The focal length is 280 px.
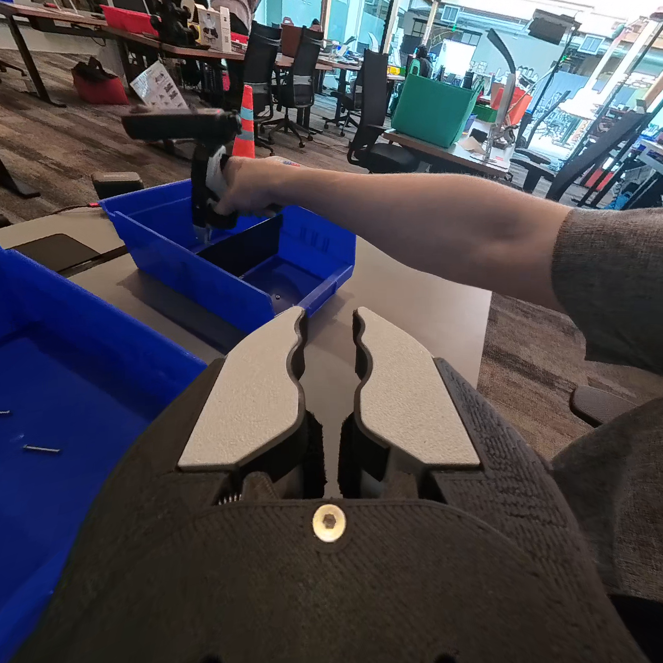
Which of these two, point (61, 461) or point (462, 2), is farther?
point (462, 2)

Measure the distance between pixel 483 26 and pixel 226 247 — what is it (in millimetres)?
7285

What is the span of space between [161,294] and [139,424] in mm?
206

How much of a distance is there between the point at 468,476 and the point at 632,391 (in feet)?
7.198

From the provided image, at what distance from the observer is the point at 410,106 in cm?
164.8

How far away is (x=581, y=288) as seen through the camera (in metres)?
0.235

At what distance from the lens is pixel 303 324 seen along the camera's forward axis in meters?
0.121

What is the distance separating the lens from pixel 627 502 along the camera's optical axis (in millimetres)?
216

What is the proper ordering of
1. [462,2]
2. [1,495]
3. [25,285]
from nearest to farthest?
[1,495], [25,285], [462,2]

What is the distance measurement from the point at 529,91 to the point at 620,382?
3022 mm

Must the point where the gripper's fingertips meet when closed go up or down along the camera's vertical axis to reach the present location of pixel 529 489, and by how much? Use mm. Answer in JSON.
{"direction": "down", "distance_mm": 42}

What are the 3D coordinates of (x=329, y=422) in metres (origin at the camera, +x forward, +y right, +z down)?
(0.319, -0.002, 0.105)

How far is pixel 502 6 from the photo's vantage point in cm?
457.2

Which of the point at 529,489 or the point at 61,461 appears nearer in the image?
the point at 529,489

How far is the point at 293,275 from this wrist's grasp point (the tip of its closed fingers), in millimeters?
369

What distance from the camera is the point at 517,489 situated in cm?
5.8

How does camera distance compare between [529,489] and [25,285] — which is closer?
[529,489]

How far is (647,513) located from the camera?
0.651 ft

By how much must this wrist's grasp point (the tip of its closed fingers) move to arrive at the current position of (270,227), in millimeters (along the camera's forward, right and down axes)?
(322, -102, -164)

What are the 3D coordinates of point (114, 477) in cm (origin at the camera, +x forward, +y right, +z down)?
(6.0, -4.7, 3.2)

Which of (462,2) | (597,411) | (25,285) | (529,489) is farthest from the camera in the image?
(462,2)

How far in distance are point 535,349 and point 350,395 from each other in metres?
1.725

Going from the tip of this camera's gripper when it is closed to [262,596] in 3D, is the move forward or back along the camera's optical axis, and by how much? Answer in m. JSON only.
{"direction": "back", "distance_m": 0.102}

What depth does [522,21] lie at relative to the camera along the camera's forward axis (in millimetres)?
4440

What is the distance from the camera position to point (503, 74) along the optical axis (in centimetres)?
434.3

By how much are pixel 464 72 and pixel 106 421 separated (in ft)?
21.632

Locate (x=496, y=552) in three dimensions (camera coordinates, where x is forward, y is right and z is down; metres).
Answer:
(0.046, 0.027, 0.036)
